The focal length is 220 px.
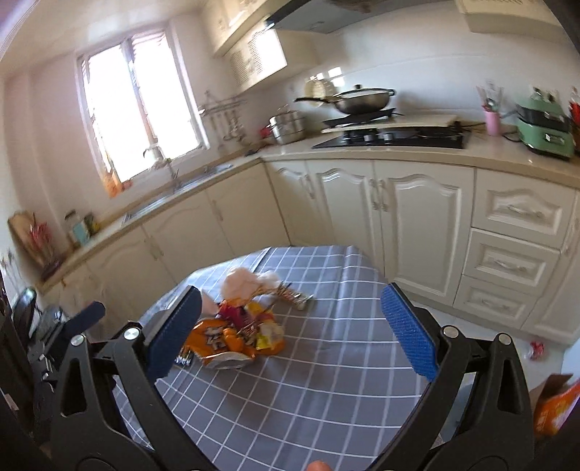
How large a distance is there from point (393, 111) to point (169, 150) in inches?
68.35

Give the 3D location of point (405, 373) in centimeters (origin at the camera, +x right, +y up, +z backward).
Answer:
(13.3, -17.6, -19.4)

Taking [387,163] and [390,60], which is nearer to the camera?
[387,163]

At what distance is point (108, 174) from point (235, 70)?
1358mm

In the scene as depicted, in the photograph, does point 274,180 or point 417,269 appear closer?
point 417,269

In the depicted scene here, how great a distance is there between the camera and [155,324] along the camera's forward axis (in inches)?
2.92

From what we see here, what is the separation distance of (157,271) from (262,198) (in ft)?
2.709

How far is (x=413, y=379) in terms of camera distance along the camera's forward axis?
0.182 meters

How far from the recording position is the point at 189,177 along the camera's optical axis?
64.50 inches

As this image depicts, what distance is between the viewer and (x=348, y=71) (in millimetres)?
1190

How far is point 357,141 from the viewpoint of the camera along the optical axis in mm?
996

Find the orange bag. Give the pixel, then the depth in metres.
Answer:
(221, 342), 0.286 metres

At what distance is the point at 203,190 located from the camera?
1.227 m

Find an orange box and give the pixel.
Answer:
(554, 409)

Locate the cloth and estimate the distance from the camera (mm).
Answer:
(326, 362), 248 mm

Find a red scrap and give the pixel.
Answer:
(536,350)

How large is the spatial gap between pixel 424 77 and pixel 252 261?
1246 millimetres

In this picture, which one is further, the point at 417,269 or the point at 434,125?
the point at 417,269

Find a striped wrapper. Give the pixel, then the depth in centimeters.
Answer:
(293, 293), 37.7 centimeters

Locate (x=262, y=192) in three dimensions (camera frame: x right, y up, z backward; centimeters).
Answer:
(-19.5, 20.7, -147.3)

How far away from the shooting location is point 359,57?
42.35 inches

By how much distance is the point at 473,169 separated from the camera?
0.514 m
